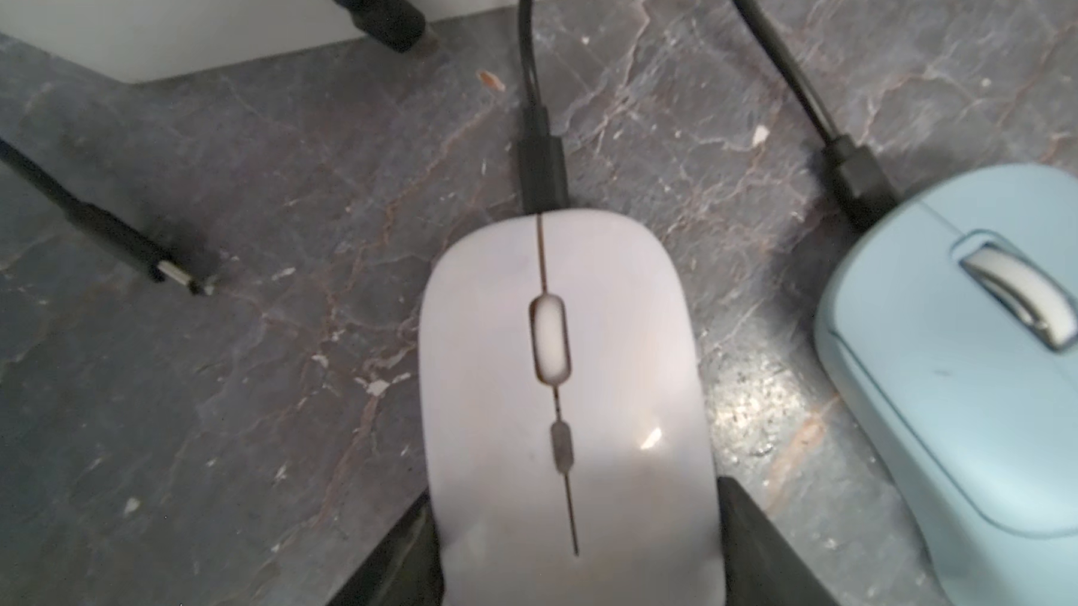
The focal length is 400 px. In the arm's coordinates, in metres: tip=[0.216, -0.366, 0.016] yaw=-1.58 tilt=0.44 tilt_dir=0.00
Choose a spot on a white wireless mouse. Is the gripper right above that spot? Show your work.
White wireless mouse: at (520, 427)
Going straight down, the gripper lands at: (580, 494)
Error right in the picture ~ -0.010 m
Error up in the picture ~ 0.026 m
Picture right, in the arm's axes = (cos(yaw), sin(yaw)) = (cos(-1.58), sin(-1.58)) = (-0.009, -1.000)
Picture up, in the arm's axes = (-sin(yaw), cos(yaw)) = (1.000, -0.009)
Move = error right * picture right + error up * picture up = -0.010 * (-0.009, -1.000) + 0.026 * (1.000, -0.009) = (0.026, 0.010) m
Target = tip + move = (0.216, -0.366) + (0.026, 0.010) = (0.242, -0.356) m
Distance to move = sqrt(0.026**2 + 0.010**2) = 0.028 m
Lined up (within 0.02 m)? 0.028 >= 0.02, so no
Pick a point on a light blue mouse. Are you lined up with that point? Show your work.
Light blue mouse: at (983, 324)
Going straight down, the gripper lands at: (580, 494)
Error right in the picture ~ 0.073 m
Error up in the picture ~ 0.043 m
Picture right, in the arm's axes = (cos(yaw), sin(yaw)) = (cos(-1.58), sin(-1.58)) = (-0.009, -1.000)
Picture up, in the arm's axes = (-sin(yaw), cos(yaw)) = (1.000, -0.009)
Move = error right * picture right + error up * picture up = 0.073 * (-0.009, -1.000) + 0.043 * (1.000, -0.009) = (0.042, -0.073) m
Target = tip + move = (0.216, -0.366) + (0.042, -0.073) = (0.258, -0.439) m
Distance to move = sqrt(0.042**2 + (-0.073)**2) = 0.084 m
Lined up (within 0.02 m)? 0.084 >= 0.02, so no
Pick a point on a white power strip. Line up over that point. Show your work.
White power strip: at (145, 5)
Going straight down, the gripper lands at: (580, 494)
Error right in the picture ~ -0.081 m
Error up in the picture ~ 0.099 m
Picture right, in the arm's axes = (cos(yaw), sin(yaw)) = (cos(-1.58), sin(-1.58)) = (-0.009, -1.000)
Picture up, in the arm's axes = (-sin(yaw), cos(yaw)) = (1.000, -0.009)
Move = error right * picture right + error up * picture up = -0.081 * (-0.009, -1.000) + 0.099 * (1.000, -0.009) = (0.100, 0.080) m
Target = tip + move = (0.216, -0.366) + (0.100, 0.080) = (0.316, -0.286) m
Distance to move = sqrt(0.100**2 + 0.080**2) = 0.128 m
Already lined up (within 0.02 m)? 0.128 >= 0.02, so no
